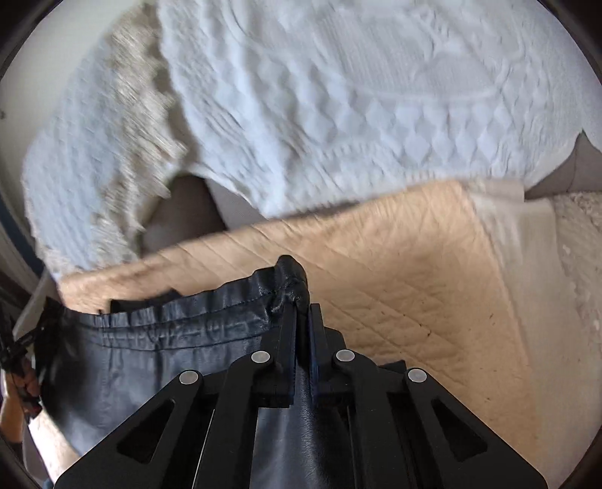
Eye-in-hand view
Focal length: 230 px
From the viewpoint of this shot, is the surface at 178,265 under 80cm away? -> yes
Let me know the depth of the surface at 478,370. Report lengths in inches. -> 5.3in
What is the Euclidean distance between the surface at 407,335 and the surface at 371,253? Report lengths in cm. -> 10.1cm
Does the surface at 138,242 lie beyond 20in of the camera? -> no
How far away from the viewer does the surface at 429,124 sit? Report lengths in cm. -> 21.1cm
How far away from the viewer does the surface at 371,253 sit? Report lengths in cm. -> 25.2cm
